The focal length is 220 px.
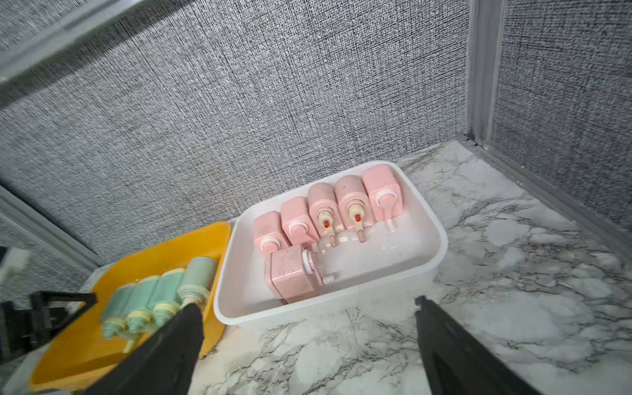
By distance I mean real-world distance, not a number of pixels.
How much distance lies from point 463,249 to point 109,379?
40.7 centimetres

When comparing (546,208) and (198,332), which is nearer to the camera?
(198,332)

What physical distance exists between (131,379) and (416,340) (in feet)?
1.030

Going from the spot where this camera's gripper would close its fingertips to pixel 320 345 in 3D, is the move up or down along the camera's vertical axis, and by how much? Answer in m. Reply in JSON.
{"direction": "down", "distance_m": 0.154}

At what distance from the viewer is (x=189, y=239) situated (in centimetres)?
52.5

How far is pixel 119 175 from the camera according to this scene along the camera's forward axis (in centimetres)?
60.6

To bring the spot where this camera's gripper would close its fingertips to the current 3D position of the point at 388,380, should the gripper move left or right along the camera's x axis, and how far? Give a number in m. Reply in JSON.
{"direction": "right", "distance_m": 0.095}

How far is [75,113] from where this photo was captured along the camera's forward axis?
20.25 inches

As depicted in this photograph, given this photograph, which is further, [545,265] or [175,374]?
[545,265]

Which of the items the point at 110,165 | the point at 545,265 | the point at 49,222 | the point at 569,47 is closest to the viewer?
the point at 545,265

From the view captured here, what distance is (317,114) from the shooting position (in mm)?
532

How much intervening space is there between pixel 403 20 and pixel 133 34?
53.5cm

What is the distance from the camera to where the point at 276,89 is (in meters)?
0.500

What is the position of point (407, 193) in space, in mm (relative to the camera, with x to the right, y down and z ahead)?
(174, 2, 387)

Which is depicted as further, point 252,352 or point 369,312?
point 252,352

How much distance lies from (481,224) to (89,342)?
2.494ft

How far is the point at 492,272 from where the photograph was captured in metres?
0.302

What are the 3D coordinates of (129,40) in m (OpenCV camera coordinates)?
(-0.356, -0.281, 0.440)

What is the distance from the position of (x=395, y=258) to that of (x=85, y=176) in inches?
31.71

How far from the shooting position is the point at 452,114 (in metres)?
0.539

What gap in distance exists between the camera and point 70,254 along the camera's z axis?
0.697 m

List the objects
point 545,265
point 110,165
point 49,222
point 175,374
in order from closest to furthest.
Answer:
1. point 175,374
2. point 545,265
3. point 110,165
4. point 49,222

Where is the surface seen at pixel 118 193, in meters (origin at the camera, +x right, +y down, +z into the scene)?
(-0.545, 0.004, 0.634)

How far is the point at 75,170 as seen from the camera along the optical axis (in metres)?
0.592

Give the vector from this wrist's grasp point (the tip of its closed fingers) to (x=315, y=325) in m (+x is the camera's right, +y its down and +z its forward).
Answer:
(0.011, 0.140, 0.242)

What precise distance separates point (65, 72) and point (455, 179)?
0.840 meters

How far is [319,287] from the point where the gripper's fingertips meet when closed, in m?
0.281
